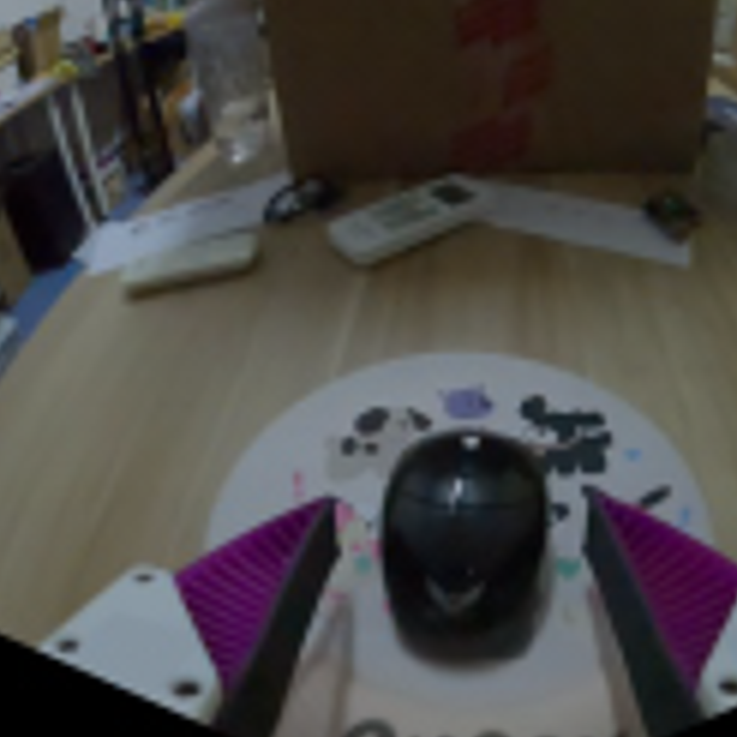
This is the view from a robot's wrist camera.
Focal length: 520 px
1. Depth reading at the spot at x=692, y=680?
Around 61 millimetres
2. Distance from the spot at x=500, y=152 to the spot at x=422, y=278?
Around 182 millimetres
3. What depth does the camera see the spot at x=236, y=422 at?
Around 290 millimetres
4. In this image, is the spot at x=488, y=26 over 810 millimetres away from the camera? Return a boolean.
False
